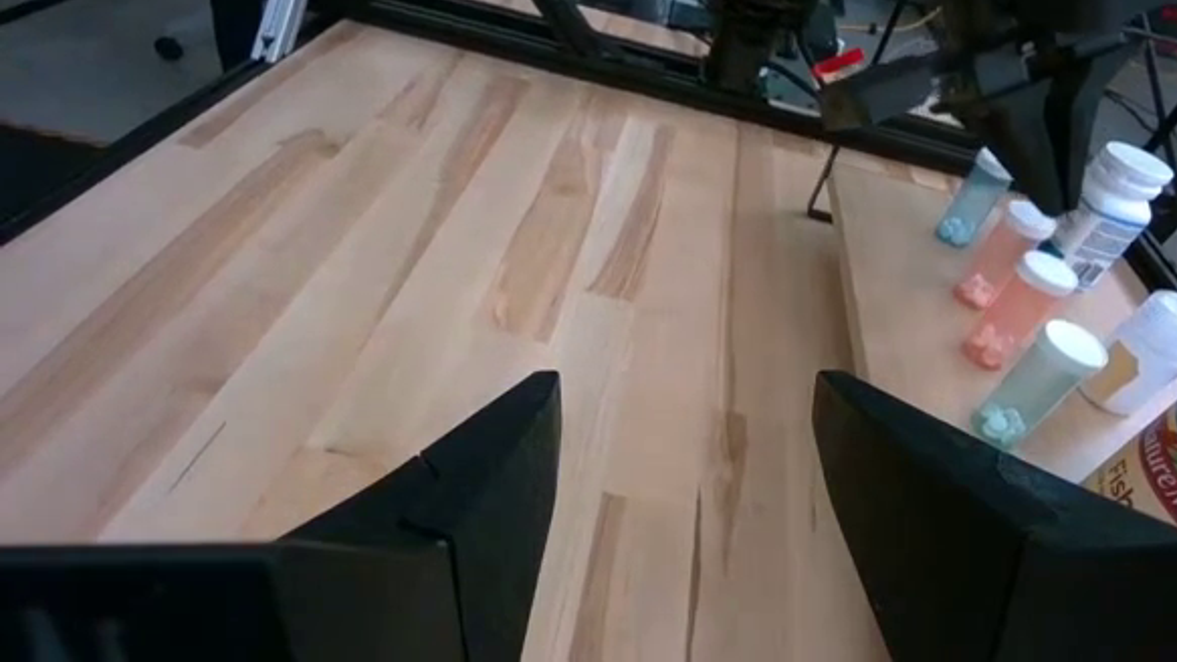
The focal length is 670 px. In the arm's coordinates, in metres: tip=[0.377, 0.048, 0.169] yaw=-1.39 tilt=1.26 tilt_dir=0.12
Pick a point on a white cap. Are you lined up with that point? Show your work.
White cap: at (1046, 275)
Spot straight below the gripper: below the image
Offset right in the image: about 0.200 m
Offset up in the image: about 0.178 m
Image right, in the arm's axes = (cos(yaw), sin(yaw)) = (cos(-1.39), sin(-1.39)) = (0.180, -0.984)
Image up, in the arm's axes = (-sin(yaw), cos(yaw)) = (0.984, 0.180)
Move = offset right * image right + offset up * image up = 0.200 * (0.180, -0.984) + 0.178 * (0.984, 0.180) = (0.211, -0.165) m
New position = tip + move = (0.377, 0.048) + (0.211, -0.165) = (0.588, -0.117) m
Length of the move = sqrt(0.211^2 + (-0.165)^2) = 0.268 m
Lined up (within 0.02 m)? 0.268 >= 0.02, so no
